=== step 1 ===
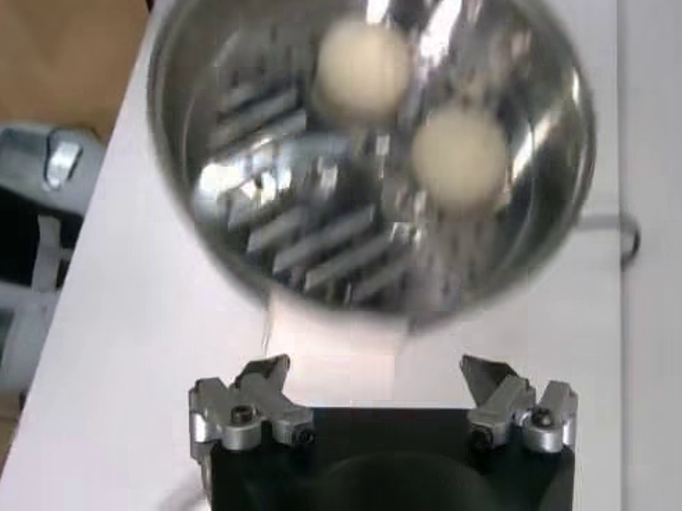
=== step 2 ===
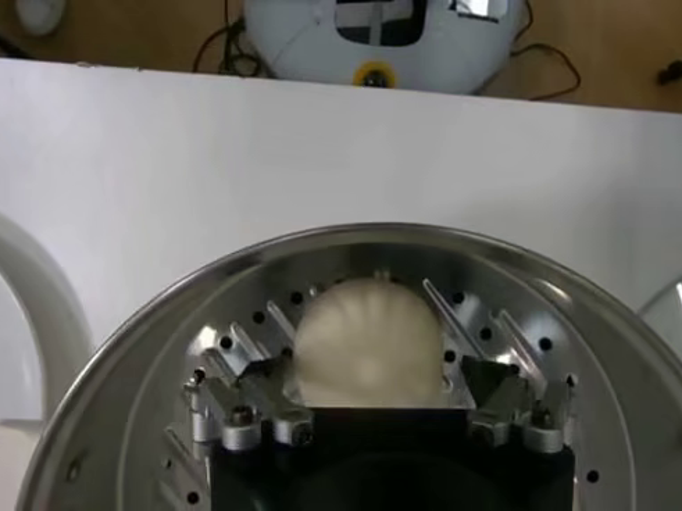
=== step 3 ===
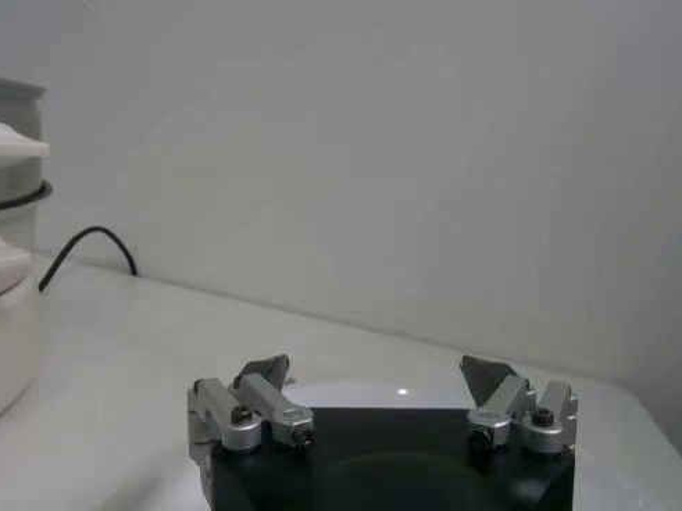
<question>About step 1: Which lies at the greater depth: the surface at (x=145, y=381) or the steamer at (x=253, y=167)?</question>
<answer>the surface at (x=145, y=381)</answer>
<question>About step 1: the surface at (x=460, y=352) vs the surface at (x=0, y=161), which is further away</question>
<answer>the surface at (x=0, y=161)</answer>
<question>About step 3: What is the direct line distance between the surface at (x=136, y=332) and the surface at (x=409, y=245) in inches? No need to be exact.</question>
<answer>12 inches</answer>
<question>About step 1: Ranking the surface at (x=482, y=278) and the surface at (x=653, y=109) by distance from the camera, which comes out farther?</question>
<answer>the surface at (x=653, y=109)</answer>
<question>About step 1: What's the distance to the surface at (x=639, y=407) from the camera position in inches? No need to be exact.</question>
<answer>19 inches</answer>
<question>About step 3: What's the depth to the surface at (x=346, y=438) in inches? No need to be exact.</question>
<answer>6 inches</answer>
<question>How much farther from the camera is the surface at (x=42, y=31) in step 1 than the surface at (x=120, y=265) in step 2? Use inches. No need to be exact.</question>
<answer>39 inches</answer>
